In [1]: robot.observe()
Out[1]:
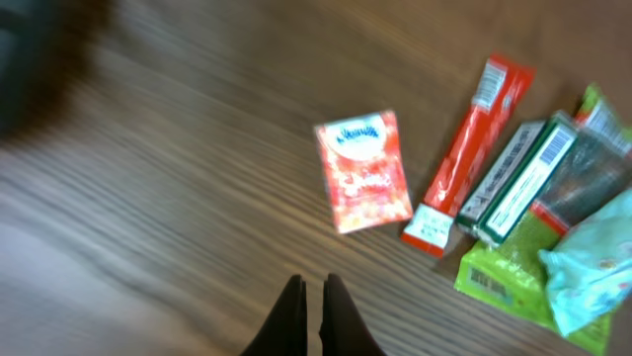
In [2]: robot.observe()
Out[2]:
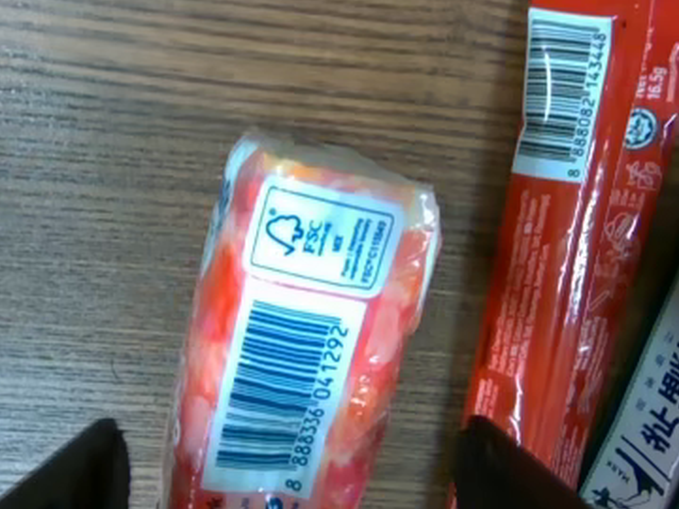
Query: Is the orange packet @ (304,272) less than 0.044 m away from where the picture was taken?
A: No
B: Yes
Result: A: No
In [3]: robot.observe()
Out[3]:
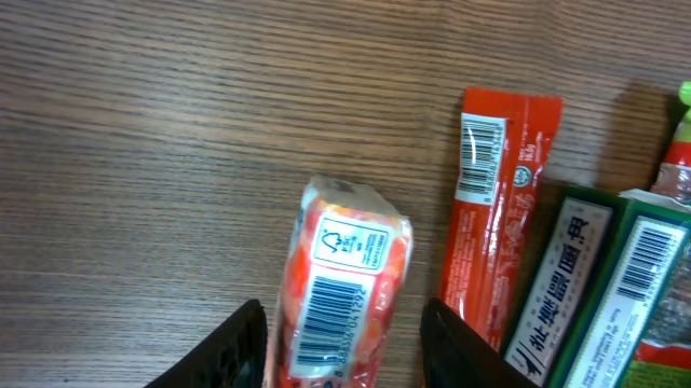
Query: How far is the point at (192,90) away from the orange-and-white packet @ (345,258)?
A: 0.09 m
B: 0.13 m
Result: A: 0.09 m
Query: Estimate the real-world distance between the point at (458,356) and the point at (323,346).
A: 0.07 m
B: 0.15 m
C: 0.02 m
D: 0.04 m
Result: D: 0.04 m
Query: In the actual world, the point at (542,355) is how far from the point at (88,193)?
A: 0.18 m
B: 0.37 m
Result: A: 0.18 m
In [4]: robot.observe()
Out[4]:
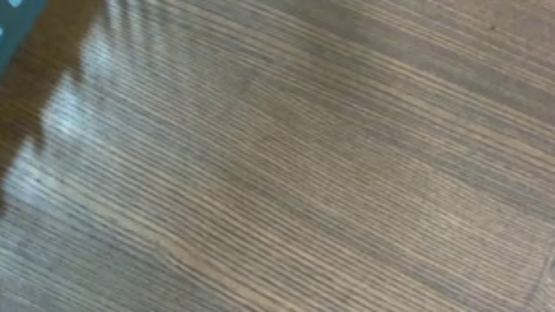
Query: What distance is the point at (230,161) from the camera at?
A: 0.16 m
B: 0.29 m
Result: B: 0.29 m
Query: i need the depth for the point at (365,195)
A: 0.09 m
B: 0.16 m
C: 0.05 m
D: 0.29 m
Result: D: 0.29 m
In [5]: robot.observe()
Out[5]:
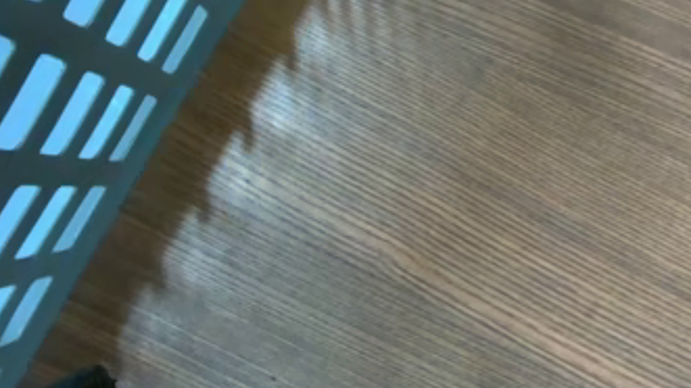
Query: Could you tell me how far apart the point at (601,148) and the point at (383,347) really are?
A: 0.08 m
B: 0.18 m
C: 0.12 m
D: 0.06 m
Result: C: 0.12 m
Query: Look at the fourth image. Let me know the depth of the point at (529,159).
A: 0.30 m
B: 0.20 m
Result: A: 0.30 m
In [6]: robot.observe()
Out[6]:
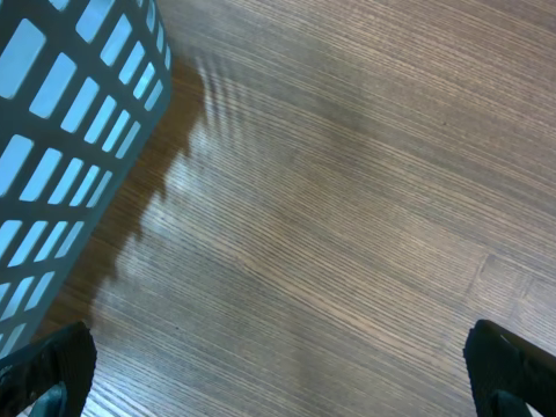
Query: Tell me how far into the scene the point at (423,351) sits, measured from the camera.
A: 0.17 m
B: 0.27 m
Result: B: 0.27 m
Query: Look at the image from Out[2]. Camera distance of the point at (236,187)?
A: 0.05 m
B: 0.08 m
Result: B: 0.08 m
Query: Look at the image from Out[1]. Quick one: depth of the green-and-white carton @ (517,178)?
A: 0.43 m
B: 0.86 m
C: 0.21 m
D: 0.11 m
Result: C: 0.21 m
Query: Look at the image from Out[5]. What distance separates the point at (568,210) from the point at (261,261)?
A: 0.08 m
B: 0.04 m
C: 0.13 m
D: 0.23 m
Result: C: 0.13 m
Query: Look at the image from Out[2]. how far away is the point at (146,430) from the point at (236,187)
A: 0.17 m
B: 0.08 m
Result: B: 0.08 m
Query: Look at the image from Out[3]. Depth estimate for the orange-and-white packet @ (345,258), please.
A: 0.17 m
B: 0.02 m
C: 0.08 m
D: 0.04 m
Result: C: 0.08 m
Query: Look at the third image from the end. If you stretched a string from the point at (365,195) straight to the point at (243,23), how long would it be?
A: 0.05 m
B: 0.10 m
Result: B: 0.10 m
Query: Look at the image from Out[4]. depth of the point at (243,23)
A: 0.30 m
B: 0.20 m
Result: A: 0.30 m
